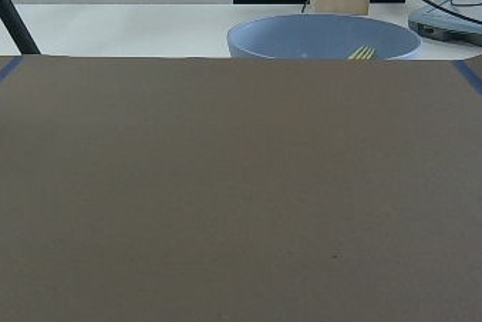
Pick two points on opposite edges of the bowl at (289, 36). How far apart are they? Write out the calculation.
Actual span ~ 19.5 cm
Edges: (228, 35), (418, 35)
Apparent span = 418 - 228 = 190 px
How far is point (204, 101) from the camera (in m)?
0.510
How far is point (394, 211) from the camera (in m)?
0.354
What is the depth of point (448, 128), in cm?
45.1
